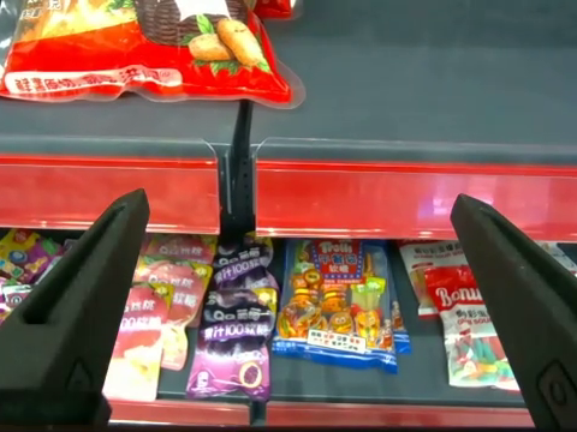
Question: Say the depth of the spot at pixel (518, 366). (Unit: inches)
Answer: Approximately 3.8 in.

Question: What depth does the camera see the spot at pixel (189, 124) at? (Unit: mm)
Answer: I'd estimate 228 mm.

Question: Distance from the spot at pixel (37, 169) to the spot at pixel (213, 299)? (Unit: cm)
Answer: ~42.7 cm

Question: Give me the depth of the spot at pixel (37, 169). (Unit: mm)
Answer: Close to 216 mm.

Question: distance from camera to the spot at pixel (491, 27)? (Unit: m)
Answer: Depth: 0.319 m.

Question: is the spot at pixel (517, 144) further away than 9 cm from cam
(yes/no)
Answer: yes

